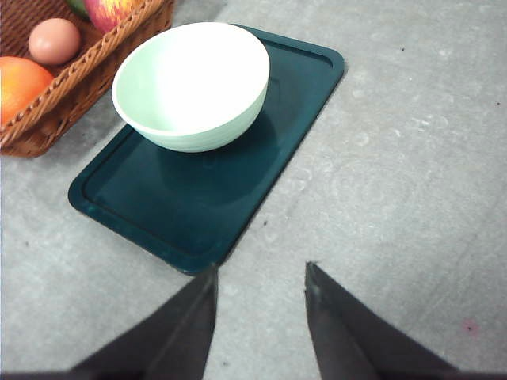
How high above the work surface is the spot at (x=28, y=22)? It's 22 millimeters up.
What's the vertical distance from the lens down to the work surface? It's 264 millimeters up.
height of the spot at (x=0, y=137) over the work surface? Its height is 62 millimeters.
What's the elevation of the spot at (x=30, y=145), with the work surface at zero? Its height is 21 millimeters.
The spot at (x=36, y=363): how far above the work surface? Its height is 0 millimeters.
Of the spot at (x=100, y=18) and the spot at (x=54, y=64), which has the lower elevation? The spot at (x=54, y=64) is lower.
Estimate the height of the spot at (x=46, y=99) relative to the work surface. It's 63 millimeters up.
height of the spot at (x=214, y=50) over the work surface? Its height is 44 millimeters.
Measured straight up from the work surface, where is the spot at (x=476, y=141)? Its height is 0 millimeters.
